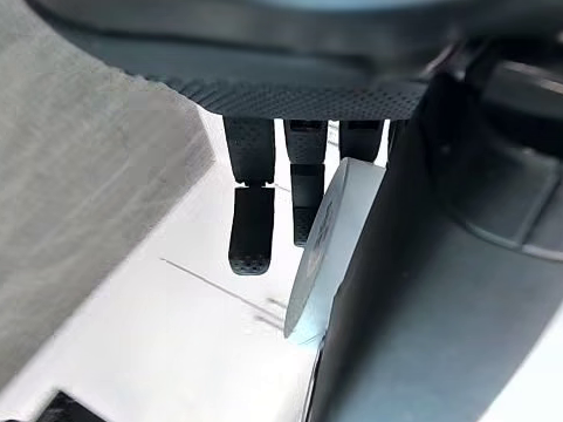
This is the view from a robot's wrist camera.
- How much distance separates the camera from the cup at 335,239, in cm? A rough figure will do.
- 10 centimetres
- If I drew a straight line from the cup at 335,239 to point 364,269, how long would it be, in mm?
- 49 millimetres
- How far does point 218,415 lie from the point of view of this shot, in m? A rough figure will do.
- 0.90 metres
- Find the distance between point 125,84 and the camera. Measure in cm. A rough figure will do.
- 97 centimetres
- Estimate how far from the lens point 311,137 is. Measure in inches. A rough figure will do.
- 6 inches
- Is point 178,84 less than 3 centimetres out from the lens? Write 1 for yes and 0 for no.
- 0
